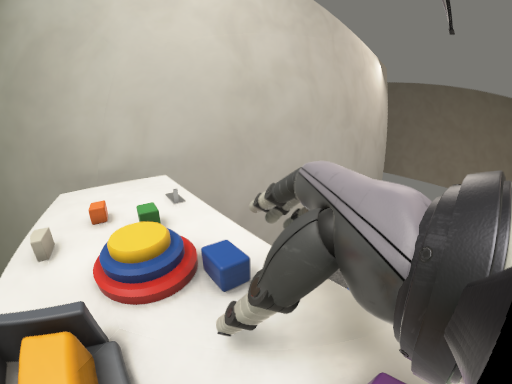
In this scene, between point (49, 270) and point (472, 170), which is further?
point (472, 170)

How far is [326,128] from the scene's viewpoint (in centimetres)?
160.6

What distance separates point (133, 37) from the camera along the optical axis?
60.3 cm

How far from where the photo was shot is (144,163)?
81.8cm

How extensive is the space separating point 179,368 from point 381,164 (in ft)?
11.36

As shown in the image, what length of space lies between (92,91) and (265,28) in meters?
1.06

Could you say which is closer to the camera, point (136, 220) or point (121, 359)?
point (121, 359)

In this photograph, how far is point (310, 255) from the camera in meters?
0.07

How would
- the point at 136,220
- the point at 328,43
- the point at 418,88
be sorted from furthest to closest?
1. the point at 418,88
2. the point at 328,43
3. the point at 136,220

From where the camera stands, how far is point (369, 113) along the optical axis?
2.15 meters

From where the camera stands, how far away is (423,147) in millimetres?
4466

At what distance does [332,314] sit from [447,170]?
669.5cm

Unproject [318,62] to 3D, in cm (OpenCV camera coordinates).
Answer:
(51.3, -106.2, 136.7)

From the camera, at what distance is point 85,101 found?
22.47 inches

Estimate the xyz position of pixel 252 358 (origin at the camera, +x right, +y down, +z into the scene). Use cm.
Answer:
(-0.3, 12.4, 11.5)

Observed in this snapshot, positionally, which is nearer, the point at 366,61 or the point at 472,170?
the point at 366,61

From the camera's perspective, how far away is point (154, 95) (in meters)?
0.76

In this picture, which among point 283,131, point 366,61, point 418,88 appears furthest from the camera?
point 418,88

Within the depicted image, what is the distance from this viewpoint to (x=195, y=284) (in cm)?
19.5

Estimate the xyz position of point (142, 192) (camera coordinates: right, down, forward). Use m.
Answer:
(-0.320, 0.001, 0.509)

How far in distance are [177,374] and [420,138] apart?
6.86m

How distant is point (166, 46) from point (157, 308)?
3.372 feet

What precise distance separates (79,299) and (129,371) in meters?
0.11
